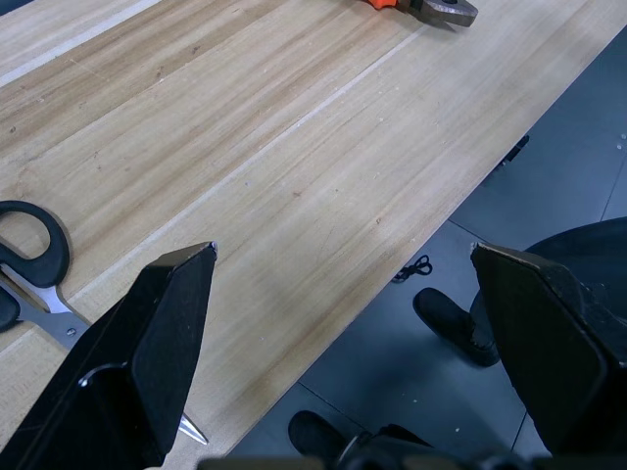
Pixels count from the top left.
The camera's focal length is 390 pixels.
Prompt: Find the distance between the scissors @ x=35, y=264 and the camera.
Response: 0.193m

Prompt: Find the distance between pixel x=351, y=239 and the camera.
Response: 0.212m

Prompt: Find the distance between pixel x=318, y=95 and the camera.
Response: 0.253m

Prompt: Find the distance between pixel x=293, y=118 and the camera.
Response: 0.244m

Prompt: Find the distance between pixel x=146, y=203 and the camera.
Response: 0.215m

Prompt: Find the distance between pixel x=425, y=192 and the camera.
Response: 0.227m

